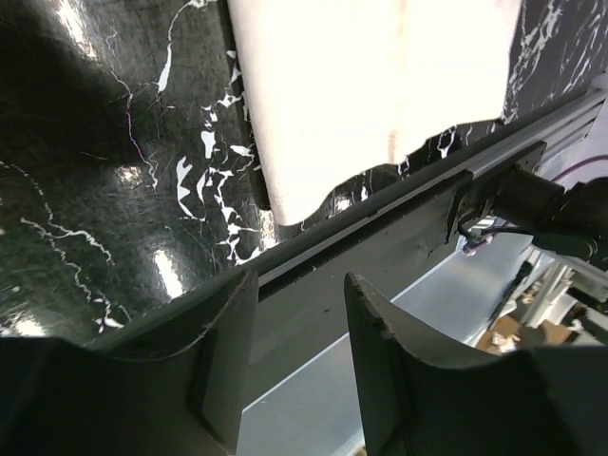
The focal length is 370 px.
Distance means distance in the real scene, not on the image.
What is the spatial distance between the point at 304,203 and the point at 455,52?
0.517 feet

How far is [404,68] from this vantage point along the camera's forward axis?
0.229 metres

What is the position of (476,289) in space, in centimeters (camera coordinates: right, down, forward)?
(30.5, 10.3, 65.8)

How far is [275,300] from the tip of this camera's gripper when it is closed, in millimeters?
141

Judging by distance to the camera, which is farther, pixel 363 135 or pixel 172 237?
pixel 363 135

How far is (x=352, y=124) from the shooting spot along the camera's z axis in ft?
0.734

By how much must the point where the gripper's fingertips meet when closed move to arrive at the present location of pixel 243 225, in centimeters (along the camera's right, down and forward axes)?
(-3.6, -2.3, 7.7)

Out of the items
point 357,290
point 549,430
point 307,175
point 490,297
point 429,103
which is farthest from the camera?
point 490,297

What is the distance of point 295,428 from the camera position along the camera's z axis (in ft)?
1.451

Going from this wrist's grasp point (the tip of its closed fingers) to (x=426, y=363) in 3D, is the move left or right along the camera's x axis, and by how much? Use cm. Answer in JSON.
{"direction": "right", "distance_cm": 2.0}

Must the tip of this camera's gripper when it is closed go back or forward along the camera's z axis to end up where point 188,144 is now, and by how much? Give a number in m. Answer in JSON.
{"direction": "forward", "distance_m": 0.027}

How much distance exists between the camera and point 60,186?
0.150 m

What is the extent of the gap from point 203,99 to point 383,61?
0.357 ft

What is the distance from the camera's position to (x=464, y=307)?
66.9 cm

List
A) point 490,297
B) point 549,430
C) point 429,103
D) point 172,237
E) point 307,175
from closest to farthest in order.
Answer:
point 549,430, point 172,237, point 307,175, point 429,103, point 490,297

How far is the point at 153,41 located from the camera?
145mm

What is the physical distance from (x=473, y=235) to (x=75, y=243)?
1.405 feet

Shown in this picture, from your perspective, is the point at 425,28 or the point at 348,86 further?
the point at 425,28

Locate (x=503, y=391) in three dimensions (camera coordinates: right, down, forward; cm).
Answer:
(2.1, 1.7, 3.9)

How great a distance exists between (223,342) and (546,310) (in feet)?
4.939

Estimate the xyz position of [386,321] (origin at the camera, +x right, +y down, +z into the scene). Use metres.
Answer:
(0.020, 0.023, 0.092)

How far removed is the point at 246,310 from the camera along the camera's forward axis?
123mm

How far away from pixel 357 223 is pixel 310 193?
0.091m

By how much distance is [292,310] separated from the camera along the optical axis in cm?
30.4

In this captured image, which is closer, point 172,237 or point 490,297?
point 172,237

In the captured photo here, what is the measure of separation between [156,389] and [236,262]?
188 millimetres

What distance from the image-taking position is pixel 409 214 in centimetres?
35.4
